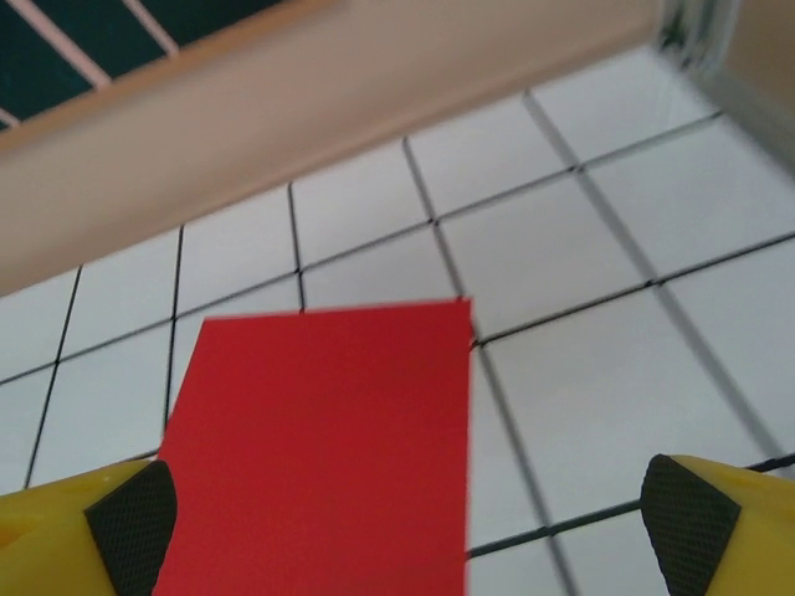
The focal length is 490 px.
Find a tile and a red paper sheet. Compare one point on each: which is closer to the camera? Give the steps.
Tile: pixel (605, 385), depth ≈ 24.2 cm
Red paper sheet: pixel (313, 450), depth ≈ 26.8 cm
Compare the depths: 24.2 < 26.8
Closer to the camera: tile
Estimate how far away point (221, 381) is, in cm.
31.2
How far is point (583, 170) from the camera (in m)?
0.322
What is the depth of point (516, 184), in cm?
33.3
